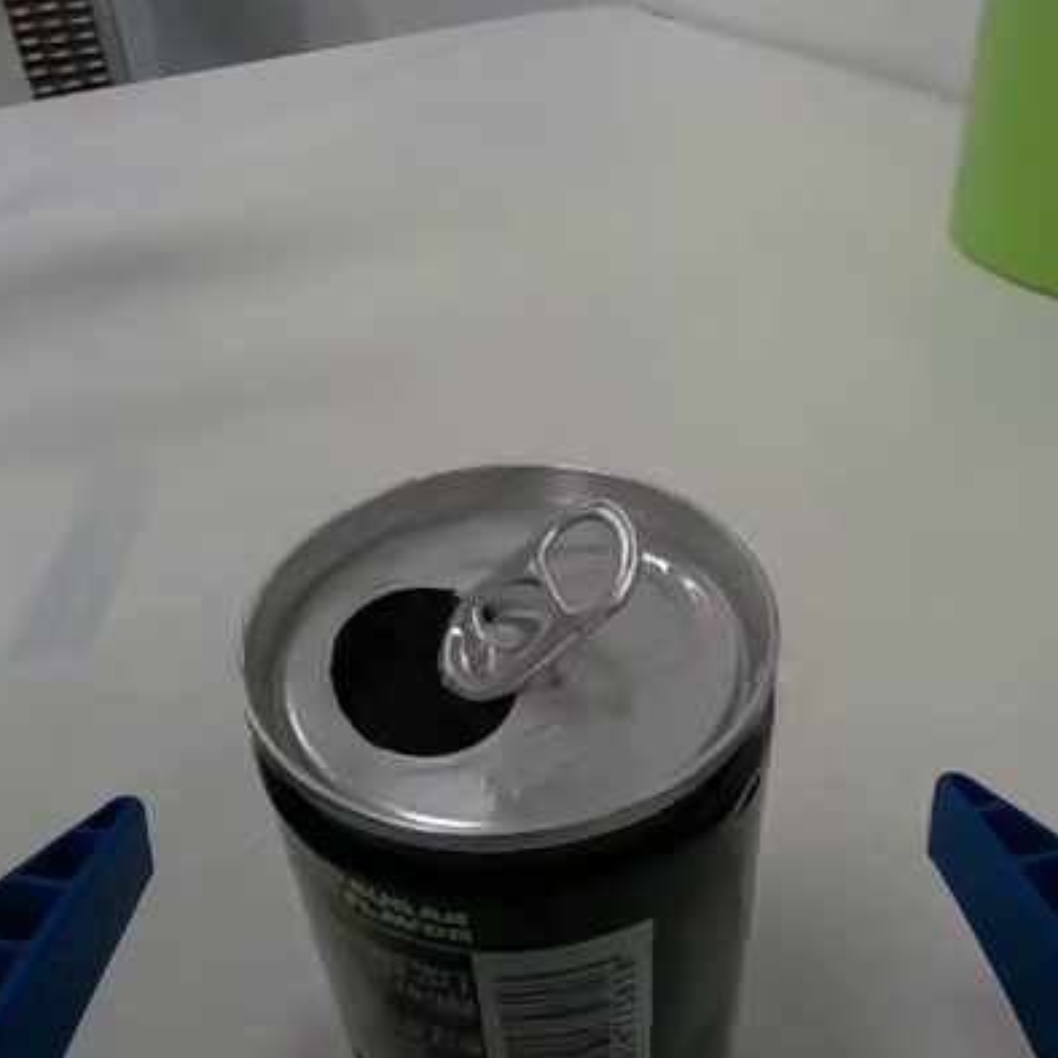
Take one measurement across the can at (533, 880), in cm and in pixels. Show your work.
Physical span ≈ 4.5 cm
Edge pixels: (293, 868), (751, 891)
Apparent span = √((751 − 293)² + (891 − 868)²) = 459 px
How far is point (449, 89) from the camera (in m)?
0.648
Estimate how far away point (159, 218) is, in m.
0.491
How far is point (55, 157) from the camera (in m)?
0.583
